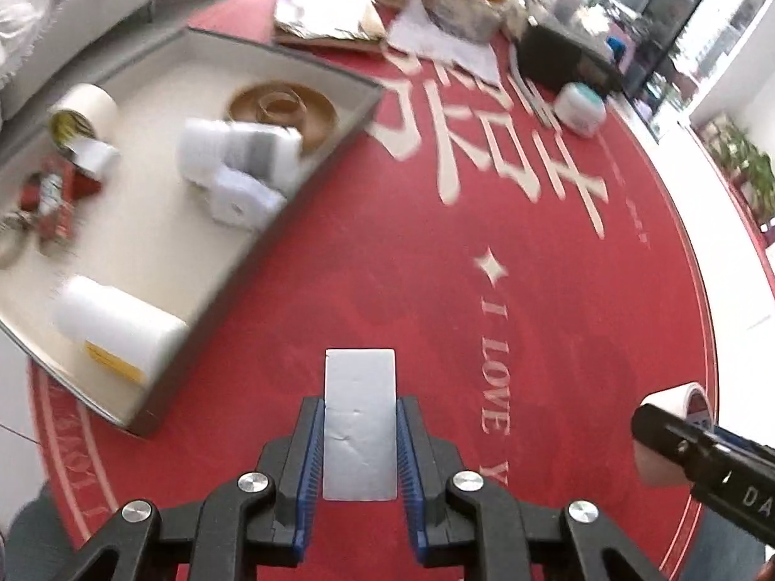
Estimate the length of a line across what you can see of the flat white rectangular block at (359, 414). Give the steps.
Actual span ≈ 4.9 cm
Opposite edges: (359, 349), (359, 502)
Apparent span = 502 − 349 = 153 px
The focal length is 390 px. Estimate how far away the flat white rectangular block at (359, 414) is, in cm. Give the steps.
Distance = focal length × actual span / apparent span = 390 × 4.9 / 153 = 12.5 cm
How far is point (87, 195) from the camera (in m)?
0.200
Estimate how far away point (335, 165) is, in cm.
25.2
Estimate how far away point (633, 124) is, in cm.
163.1
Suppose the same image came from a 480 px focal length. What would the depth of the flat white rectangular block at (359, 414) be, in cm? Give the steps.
Distance = focal length × actual span / apparent span = 480 × 4.9 / 153 = 15.4 cm
